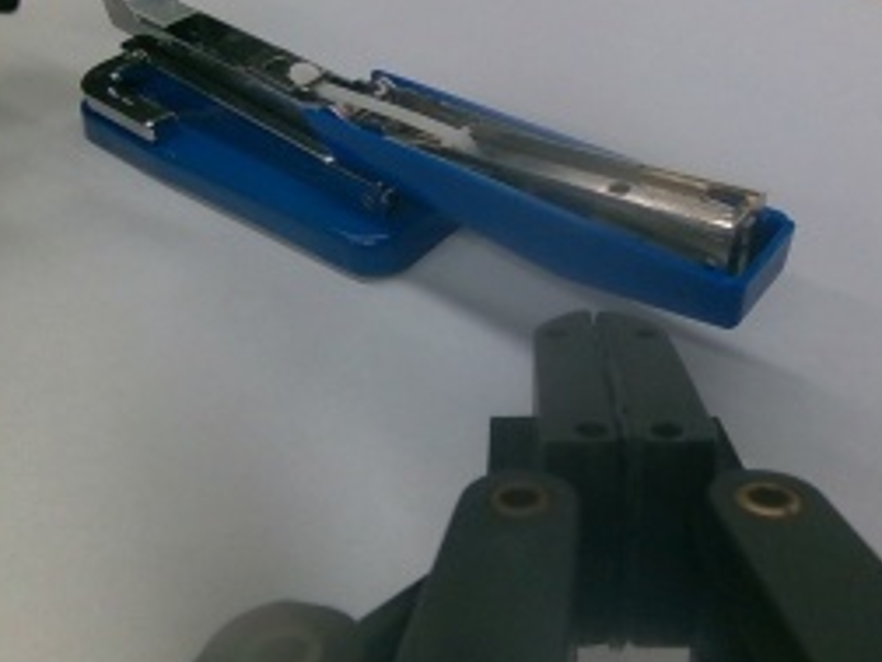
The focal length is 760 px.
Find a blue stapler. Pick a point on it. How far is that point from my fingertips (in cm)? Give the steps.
Where the fingertips would meet: pixel (587, 372), depth ≈ 11.2 cm
Blue stapler: pixel (365, 162), depth ≈ 17.9 cm
Ahead = object depth - fingertip depth = 17.9 - 11.2 = 6.7 cm
Right of the fingertips ≈ -4.7 cm
Down from the fingertips ≈ -4.5 cm
Straight-line distance = sqrt(ahead^2 + right^2 + down^2) = sqrt(6.7^2 + (-4.7)^2 + (-4.5)^2) = 9.3 cm
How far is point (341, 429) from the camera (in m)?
0.155
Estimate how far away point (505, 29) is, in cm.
27.9
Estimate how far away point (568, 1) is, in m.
0.293
